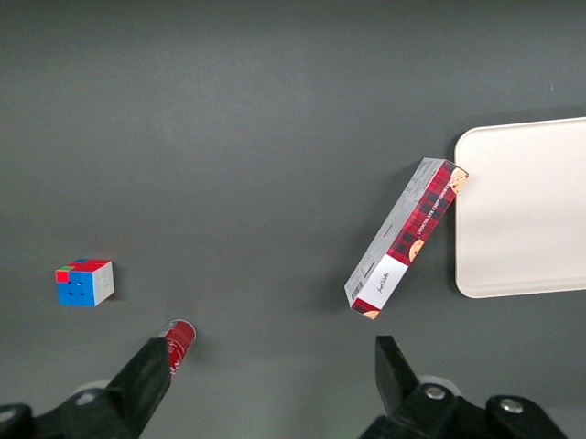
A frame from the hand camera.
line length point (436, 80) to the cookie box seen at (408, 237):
23.5 cm
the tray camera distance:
54.2 cm
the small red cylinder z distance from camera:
54.5 cm
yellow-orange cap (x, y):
not in view
